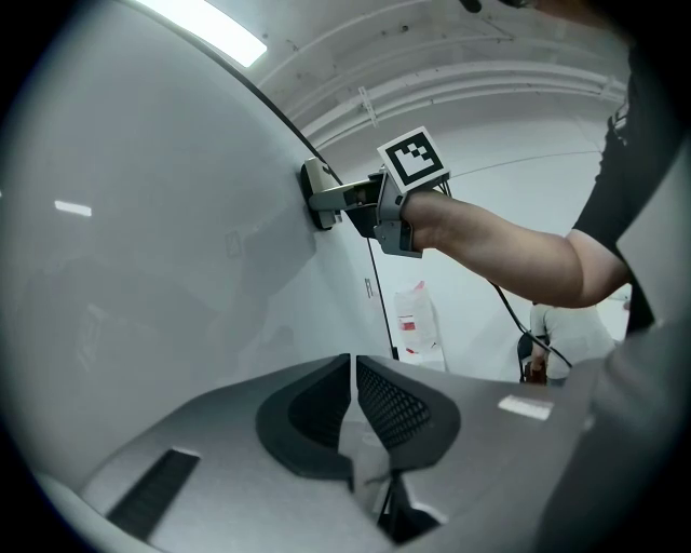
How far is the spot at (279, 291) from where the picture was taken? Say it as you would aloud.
Six inches.

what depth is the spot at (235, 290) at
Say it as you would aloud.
Four inches.

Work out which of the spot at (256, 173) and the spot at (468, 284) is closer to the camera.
The spot at (256, 173).

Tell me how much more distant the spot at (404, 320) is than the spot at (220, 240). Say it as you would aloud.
Thirty-nine inches.

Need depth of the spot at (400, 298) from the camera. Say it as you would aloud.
Forty-five inches.

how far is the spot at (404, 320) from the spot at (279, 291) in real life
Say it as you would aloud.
Forty-three inches.

